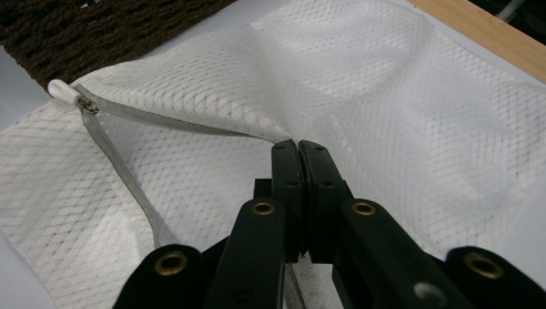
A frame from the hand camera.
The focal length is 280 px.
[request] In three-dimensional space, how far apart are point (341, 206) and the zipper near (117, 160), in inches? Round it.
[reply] 7
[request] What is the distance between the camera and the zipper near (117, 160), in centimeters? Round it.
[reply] 20
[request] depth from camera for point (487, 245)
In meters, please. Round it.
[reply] 0.20
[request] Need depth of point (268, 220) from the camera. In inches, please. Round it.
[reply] 3
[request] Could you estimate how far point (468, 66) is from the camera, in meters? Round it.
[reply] 0.27
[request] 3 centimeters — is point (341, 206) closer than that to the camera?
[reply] no
